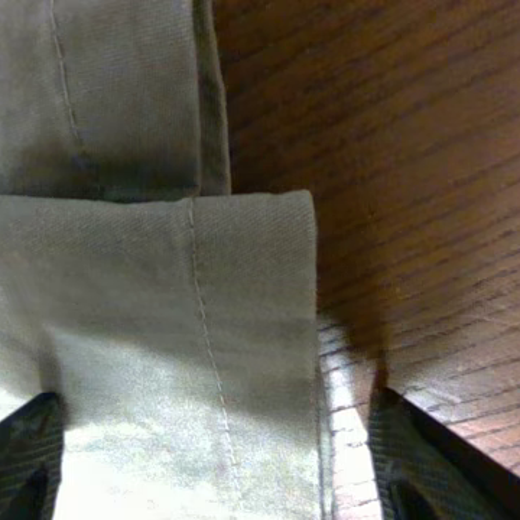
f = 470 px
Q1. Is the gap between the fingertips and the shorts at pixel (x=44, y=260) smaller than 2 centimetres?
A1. no

